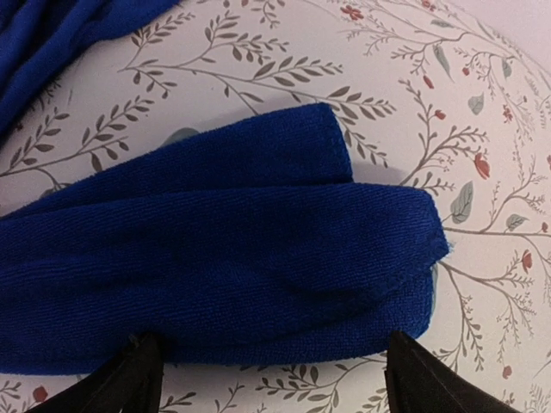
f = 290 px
- gap fingertips the cloth located at [234, 243] (m): 0.041
